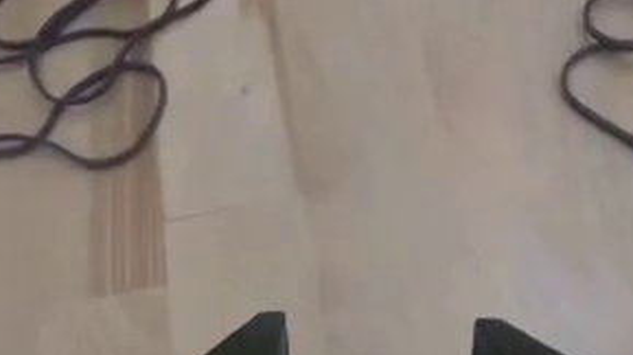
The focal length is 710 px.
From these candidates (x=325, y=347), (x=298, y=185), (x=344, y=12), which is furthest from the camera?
(x=344, y=12)

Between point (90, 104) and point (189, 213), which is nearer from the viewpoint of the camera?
point (189, 213)

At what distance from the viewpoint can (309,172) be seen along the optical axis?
22.8cm

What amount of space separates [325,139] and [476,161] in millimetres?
49

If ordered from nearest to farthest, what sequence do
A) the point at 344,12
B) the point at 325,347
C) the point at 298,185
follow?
the point at 325,347 → the point at 298,185 → the point at 344,12

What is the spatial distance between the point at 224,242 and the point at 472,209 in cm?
7.7

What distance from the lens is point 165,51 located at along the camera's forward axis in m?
0.258

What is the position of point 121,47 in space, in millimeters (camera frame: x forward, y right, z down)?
(261, -71, -47)

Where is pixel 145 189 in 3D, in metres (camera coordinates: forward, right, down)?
(0.236, -0.057, 0.004)

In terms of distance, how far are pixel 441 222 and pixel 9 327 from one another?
140 mm

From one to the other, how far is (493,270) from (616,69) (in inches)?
3.05

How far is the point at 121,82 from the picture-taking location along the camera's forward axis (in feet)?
0.839

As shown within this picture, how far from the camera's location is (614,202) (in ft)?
0.679

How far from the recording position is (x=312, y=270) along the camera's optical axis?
0.214m

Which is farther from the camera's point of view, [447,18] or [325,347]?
[447,18]

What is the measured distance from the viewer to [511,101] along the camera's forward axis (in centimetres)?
22.6

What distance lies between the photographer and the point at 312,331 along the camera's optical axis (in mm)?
206

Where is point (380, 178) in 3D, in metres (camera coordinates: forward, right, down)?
(0.223, 0.020, 0.001)

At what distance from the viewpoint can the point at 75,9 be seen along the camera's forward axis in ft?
0.893

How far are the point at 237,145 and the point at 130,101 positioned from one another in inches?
1.77

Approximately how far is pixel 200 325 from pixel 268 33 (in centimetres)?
10.5

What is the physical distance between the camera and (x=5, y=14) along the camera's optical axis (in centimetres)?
27.9
